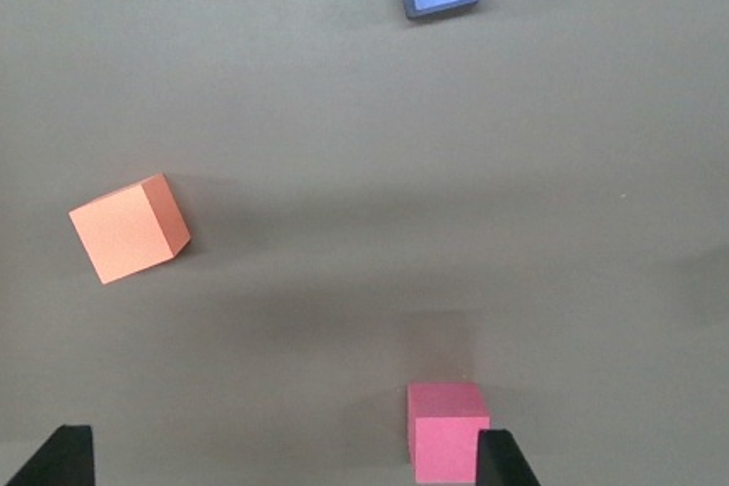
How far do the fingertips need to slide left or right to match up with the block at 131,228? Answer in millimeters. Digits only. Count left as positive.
+135
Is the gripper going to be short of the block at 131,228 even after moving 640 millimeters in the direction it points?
no
